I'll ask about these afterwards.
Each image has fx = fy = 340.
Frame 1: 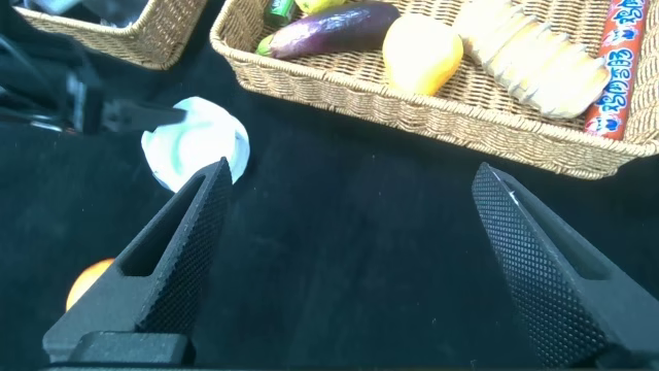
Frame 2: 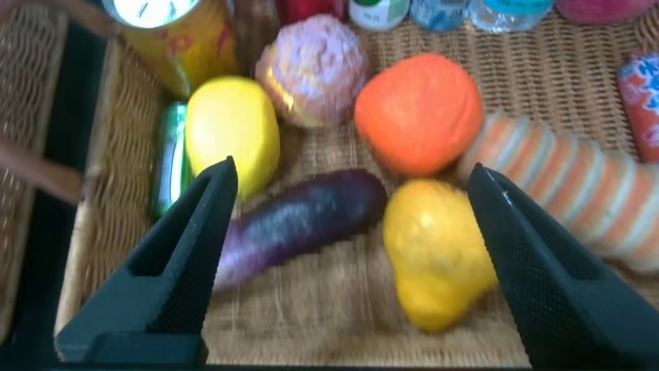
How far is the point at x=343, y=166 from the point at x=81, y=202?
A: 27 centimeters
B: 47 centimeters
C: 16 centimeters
C: 16 centimeters
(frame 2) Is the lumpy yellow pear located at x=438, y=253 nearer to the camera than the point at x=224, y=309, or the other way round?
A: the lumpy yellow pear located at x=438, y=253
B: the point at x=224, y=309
A: the lumpy yellow pear located at x=438, y=253
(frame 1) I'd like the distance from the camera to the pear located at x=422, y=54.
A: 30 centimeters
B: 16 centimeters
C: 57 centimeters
A: 30 centimeters
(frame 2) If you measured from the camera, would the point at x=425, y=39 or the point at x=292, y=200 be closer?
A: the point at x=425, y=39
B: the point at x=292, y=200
B: the point at x=292, y=200
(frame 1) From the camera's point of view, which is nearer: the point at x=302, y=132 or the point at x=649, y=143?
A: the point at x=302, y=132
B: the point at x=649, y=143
B: the point at x=649, y=143
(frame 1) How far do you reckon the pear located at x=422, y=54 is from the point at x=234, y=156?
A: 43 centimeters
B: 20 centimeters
B: 20 centimeters
